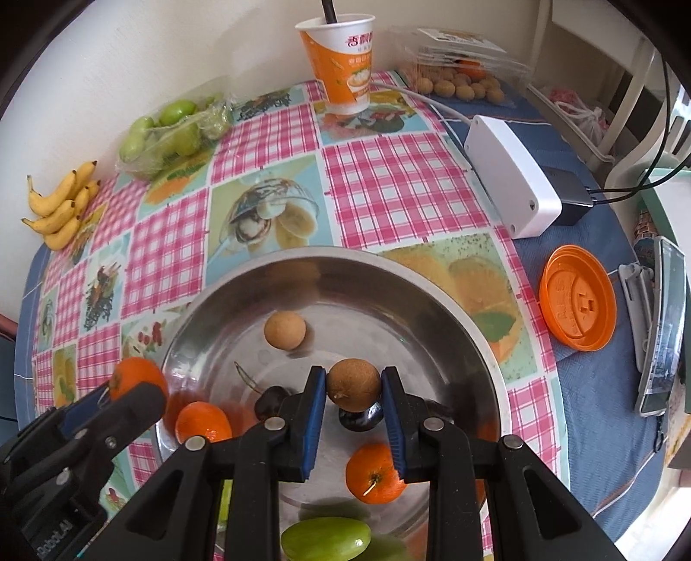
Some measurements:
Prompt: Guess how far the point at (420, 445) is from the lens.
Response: About 2.9 in.

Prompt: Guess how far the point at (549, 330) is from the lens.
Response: About 6.2 in.

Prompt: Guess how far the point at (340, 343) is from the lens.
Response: About 6.8 in.

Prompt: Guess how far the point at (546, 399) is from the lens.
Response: About 5.6 in.

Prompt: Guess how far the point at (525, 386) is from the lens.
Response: About 5.8 in.

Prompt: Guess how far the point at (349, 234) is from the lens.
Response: About 7.8 in.

